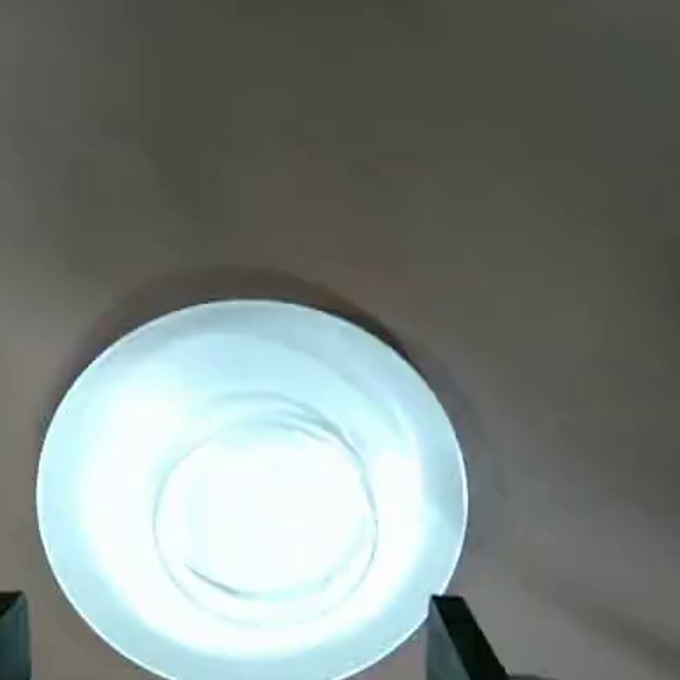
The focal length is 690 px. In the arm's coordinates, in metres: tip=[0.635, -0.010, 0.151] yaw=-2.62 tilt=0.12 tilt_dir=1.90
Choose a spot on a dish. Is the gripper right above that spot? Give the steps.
Dish: at (251, 498)
Going straight down, the gripper lands at: (261, 424)
Error right in the image ≈ -0.005 m
Error up in the image ≈ -0.034 m
Image right, in the arm's axes = (cos(yaw), sin(yaw)) = (cos(-2.62), sin(-2.62)) = (-0.867, -0.498)
Image up, in the arm's axes = (-sin(yaw), cos(yaw)) = (0.498, -0.867)
Move = error right × image right + error up × image up = -0.005 × (-0.867, -0.498) + (-0.034) × (0.498, -0.867) = (-0.013, 0.032) m
Target = tip + move = (0.635, -0.010) + (-0.013, 0.032) = (0.622, 0.022) m
Distance to move = √((-0.013)² + 0.032²) = 0.035 m
Lined up (within 0.02 m)? 0.035 ≥ 0.02, so no
